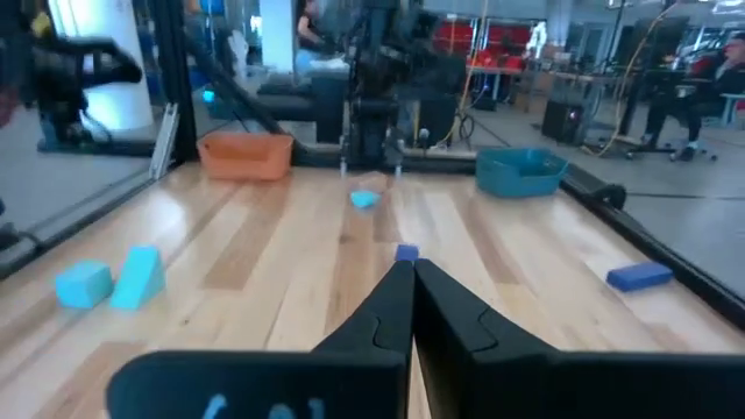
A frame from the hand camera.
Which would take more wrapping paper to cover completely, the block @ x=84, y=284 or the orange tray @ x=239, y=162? The orange tray.
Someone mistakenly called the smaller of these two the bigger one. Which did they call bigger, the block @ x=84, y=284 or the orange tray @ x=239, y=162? The block.
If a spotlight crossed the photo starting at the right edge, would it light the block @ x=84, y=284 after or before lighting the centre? After.
